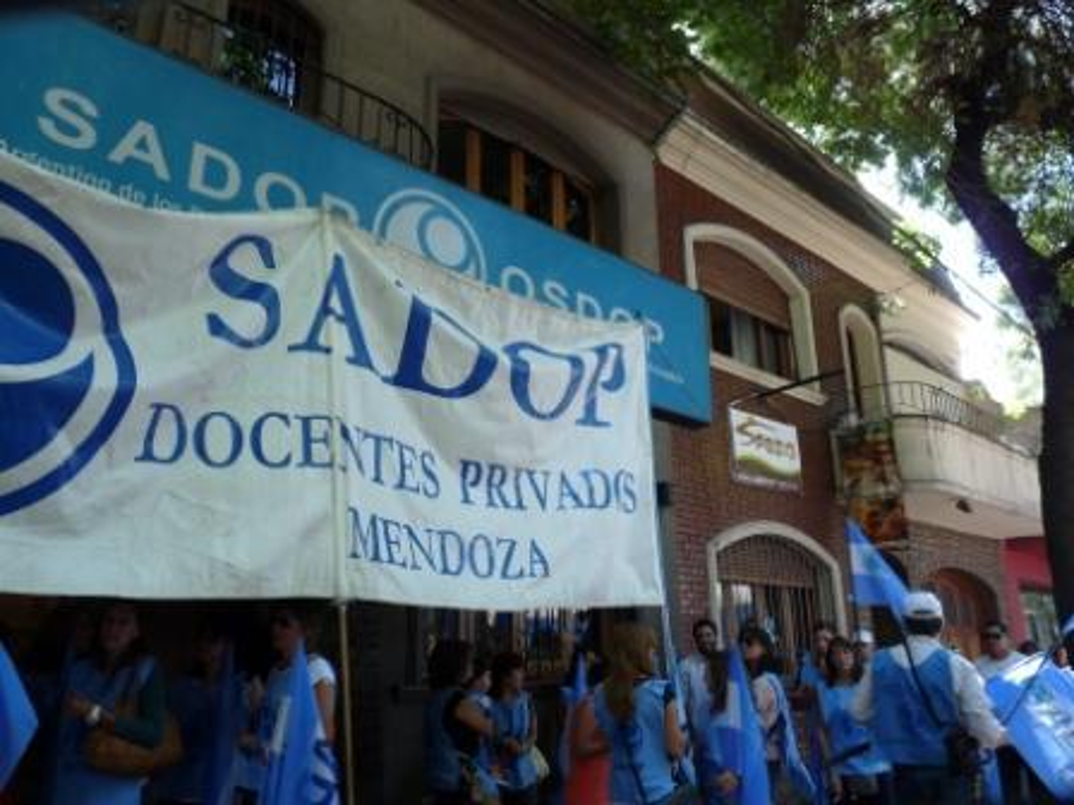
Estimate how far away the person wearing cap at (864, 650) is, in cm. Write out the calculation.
Endpoints: (855, 630), (865, 665)
Real size ≈ 28.2 cm
Size in the image = √((865 − 855)² + (665 − 630)²) = 36 px
Focal length ≈ 1000 px
Depth = focal length × real size / size in the image = 1000 × 28.2 / 36 = 783.3 cm
